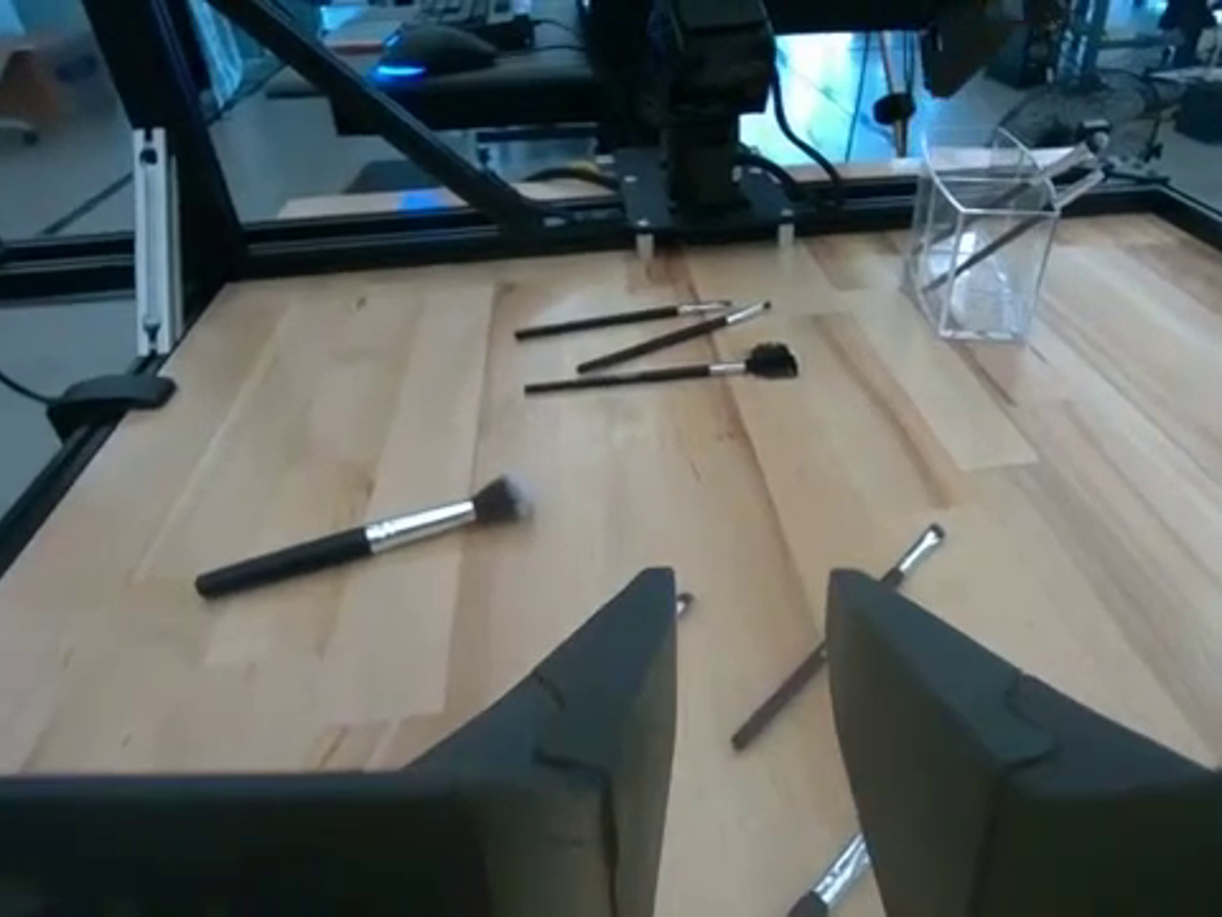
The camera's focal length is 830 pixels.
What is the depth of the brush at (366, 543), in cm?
33.3
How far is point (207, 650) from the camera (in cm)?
31.2
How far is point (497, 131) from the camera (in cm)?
88.7
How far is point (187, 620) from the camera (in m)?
0.33
